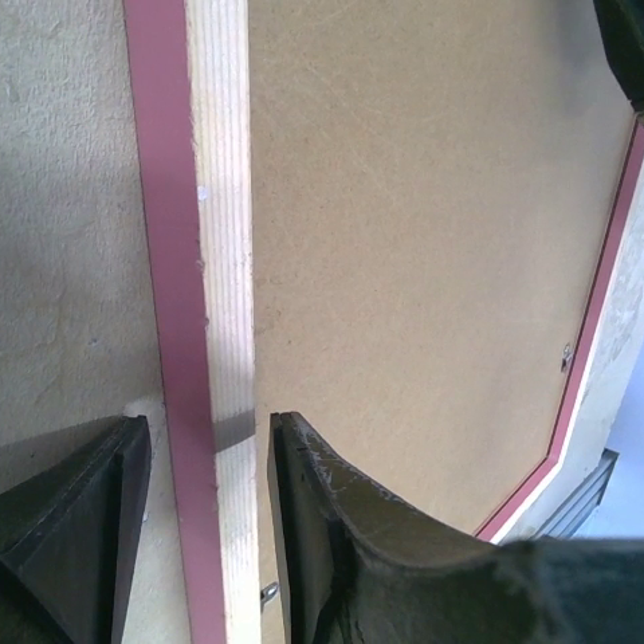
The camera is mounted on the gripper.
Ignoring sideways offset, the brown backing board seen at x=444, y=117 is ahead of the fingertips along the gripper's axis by 11.1 cm.
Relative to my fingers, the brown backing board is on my right.
